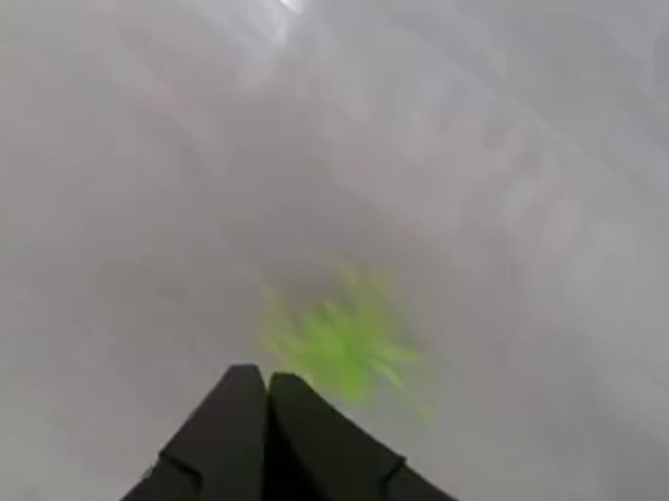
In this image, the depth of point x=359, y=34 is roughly 129 mm.
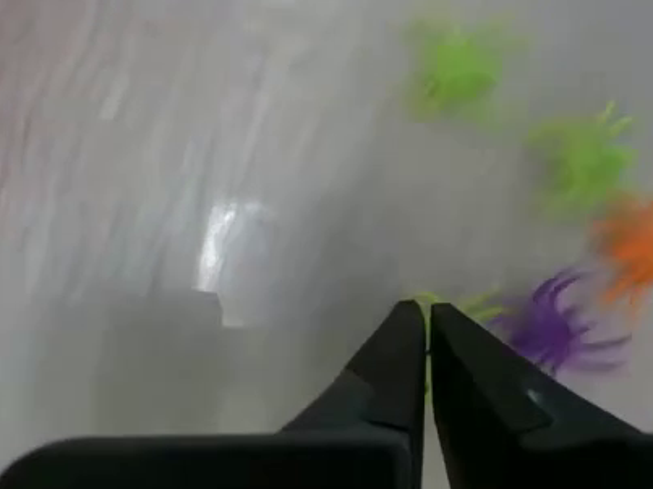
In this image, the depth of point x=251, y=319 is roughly 123 mm.
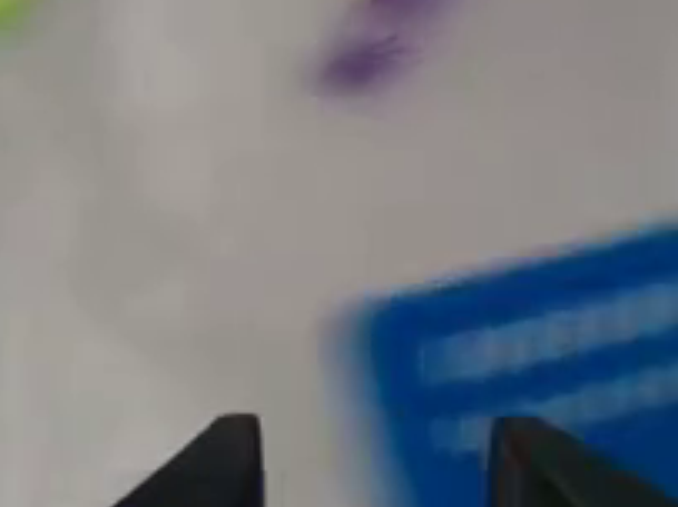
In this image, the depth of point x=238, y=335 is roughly 272 mm.
